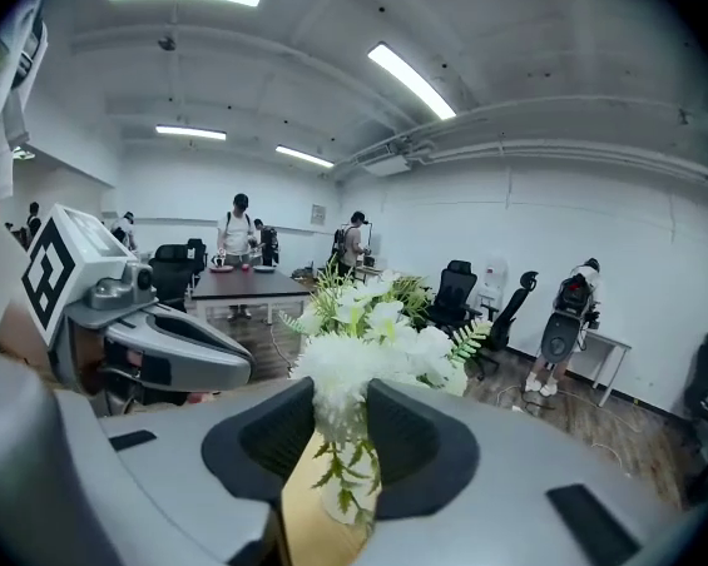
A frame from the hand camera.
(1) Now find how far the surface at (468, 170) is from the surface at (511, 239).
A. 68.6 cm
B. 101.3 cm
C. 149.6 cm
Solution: C.
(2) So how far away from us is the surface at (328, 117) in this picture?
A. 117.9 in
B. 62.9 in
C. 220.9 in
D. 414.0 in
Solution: A.
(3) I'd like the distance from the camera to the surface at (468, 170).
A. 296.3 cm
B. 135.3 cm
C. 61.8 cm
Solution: A.
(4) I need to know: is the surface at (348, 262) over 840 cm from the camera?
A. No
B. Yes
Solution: A.
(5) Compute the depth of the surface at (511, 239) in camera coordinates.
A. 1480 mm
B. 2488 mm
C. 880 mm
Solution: B.
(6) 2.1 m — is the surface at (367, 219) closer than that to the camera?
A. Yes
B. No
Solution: B.
